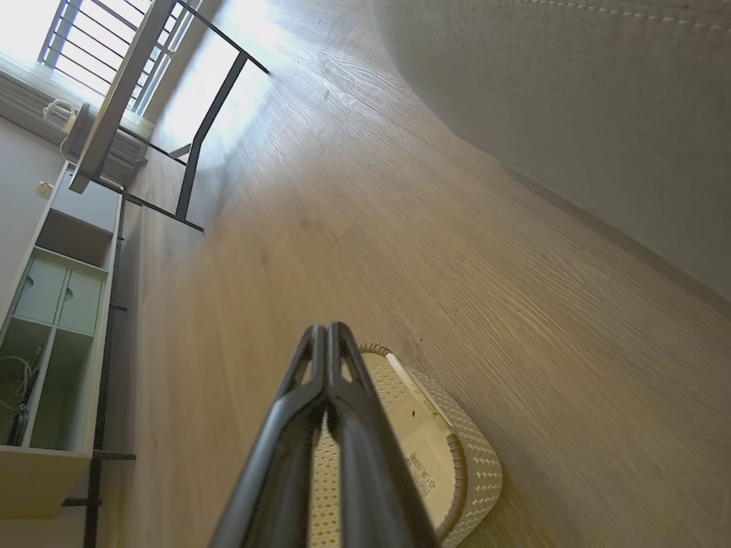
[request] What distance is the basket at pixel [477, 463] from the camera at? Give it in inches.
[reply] Approximately 14.4 in
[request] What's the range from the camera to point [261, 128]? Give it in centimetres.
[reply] Approximately 138.3 cm
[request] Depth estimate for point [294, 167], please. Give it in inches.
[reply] Approximately 42.8 in
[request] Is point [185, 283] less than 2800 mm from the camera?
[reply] Yes
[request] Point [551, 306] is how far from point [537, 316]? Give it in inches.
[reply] Approximately 0.8 in
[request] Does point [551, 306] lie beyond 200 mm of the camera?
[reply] Yes
